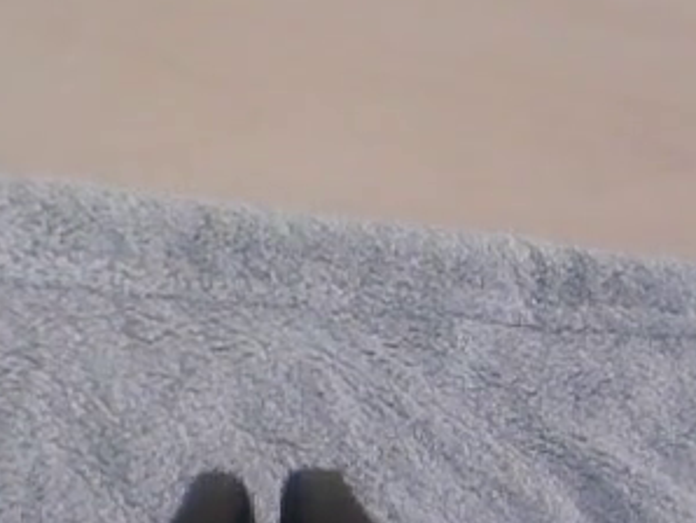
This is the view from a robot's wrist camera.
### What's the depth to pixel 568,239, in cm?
29.9

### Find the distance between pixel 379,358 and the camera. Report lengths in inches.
10.2

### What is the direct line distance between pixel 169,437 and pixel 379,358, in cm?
5.3

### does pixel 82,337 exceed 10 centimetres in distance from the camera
yes

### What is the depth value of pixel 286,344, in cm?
25.0

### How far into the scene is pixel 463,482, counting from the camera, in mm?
253

